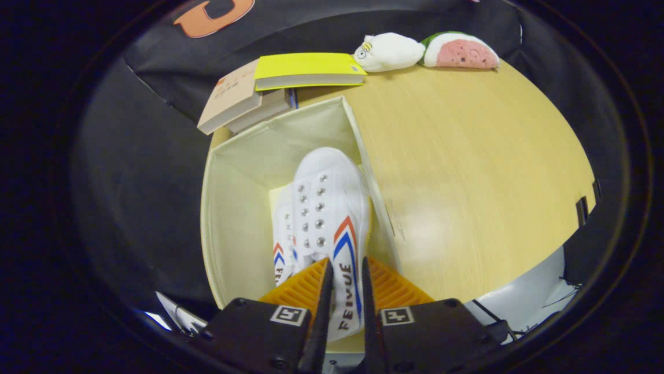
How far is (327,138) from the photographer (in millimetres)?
221

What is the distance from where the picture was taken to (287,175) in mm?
285

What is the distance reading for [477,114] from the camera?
0.284 meters

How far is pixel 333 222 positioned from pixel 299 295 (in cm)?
7.7

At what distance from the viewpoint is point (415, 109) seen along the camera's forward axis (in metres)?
0.329

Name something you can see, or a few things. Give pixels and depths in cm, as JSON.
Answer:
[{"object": "white shoe", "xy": [332, 213], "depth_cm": 15.6}, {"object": "table", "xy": [468, 162], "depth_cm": 25.1}, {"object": "open storage box", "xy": [232, 167], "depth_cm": 22.9}]

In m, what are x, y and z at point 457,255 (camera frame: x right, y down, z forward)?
(0.170, 0.111, 0.197)

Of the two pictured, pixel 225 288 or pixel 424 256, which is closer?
pixel 225 288

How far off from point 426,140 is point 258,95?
344 mm

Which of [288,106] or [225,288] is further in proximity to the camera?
[288,106]

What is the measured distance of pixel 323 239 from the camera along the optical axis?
154 millimetres

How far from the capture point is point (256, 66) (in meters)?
0.310

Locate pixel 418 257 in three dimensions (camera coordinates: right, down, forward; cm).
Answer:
(11.4, 11.2, 21.6)

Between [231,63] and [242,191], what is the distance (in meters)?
0.592

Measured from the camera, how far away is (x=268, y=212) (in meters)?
0.289

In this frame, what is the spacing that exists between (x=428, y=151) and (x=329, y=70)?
28.7 cm

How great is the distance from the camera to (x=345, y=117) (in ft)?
0.624
